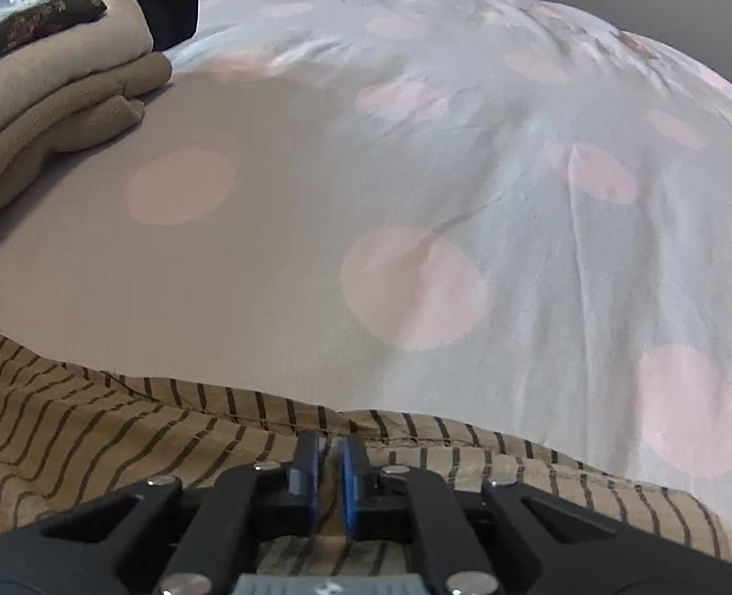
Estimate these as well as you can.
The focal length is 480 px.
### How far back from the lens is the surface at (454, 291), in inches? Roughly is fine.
9in.

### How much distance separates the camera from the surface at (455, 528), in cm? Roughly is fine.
7cm.

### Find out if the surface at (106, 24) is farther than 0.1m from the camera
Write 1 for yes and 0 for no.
1

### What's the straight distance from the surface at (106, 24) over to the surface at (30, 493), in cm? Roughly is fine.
32cm.

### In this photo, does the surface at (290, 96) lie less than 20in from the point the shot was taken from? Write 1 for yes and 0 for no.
1

